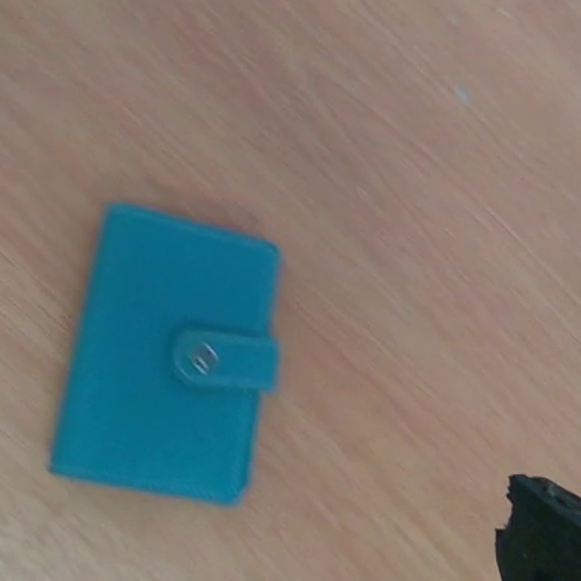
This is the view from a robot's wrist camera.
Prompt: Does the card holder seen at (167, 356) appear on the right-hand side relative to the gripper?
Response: no

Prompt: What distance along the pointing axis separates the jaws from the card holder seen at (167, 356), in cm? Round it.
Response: approximately 12 centimeters

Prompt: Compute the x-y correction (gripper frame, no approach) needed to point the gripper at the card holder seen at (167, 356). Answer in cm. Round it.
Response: 2 centimeters to the left, 5 centimeters down

